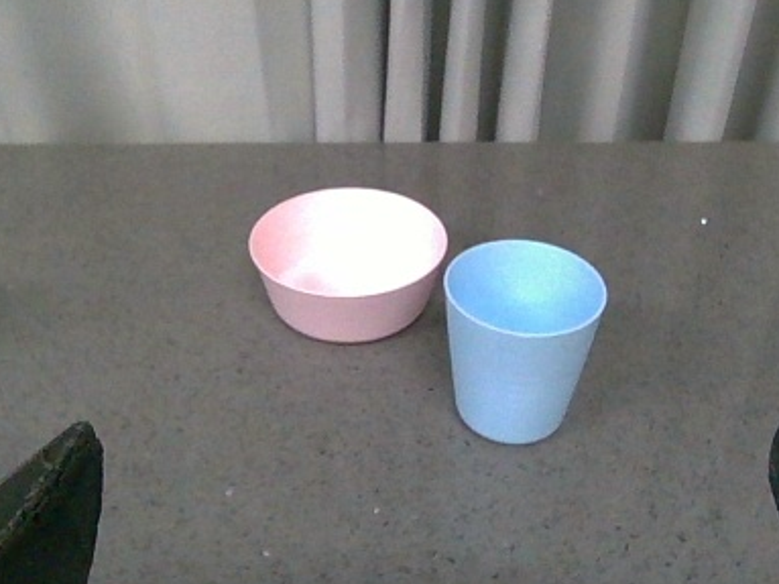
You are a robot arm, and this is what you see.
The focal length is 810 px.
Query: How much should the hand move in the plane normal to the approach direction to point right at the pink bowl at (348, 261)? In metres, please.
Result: Shift 0.021 m left and 0.204 m down.
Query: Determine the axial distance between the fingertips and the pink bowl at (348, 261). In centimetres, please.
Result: Estimated 39.6 cm.
